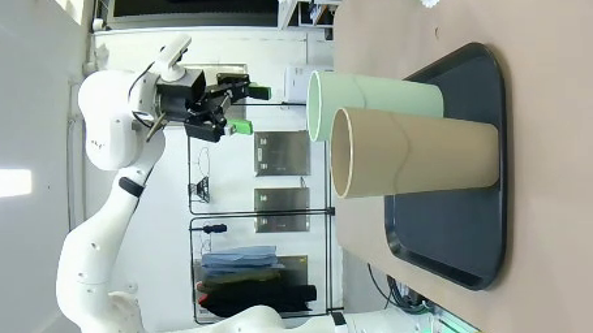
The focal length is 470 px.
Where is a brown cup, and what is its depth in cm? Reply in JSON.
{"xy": [419, 158], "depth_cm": 41.3}
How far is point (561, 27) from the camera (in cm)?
33.4
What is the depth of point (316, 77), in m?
0.530
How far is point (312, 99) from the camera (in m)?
0.587
